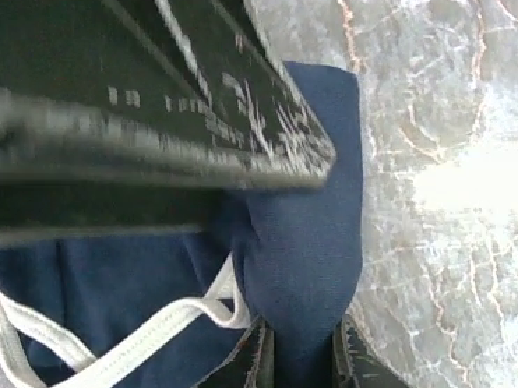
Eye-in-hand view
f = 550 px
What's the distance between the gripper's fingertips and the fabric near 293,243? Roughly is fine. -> 3 centimeters
